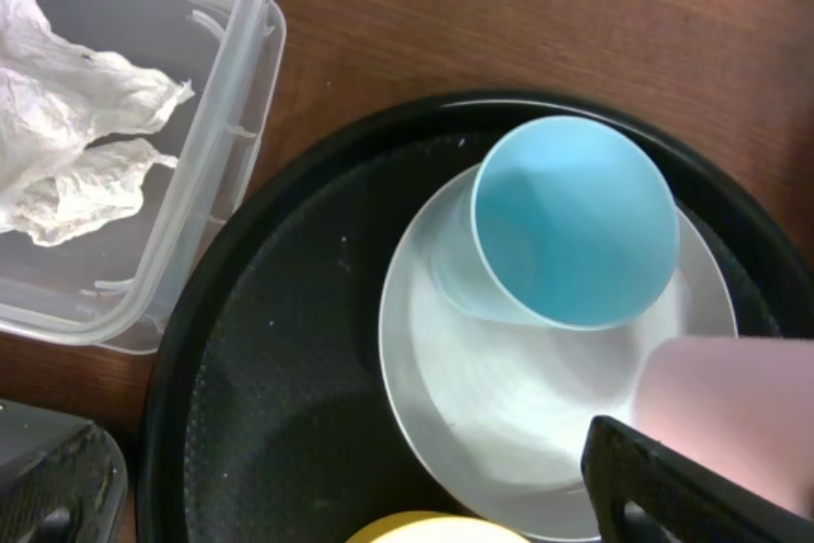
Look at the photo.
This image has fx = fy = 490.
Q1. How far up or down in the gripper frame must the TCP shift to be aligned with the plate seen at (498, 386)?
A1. 88 mm down

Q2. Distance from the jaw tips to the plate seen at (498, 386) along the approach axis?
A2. approx. 126 mm

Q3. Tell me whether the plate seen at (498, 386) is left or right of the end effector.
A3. right

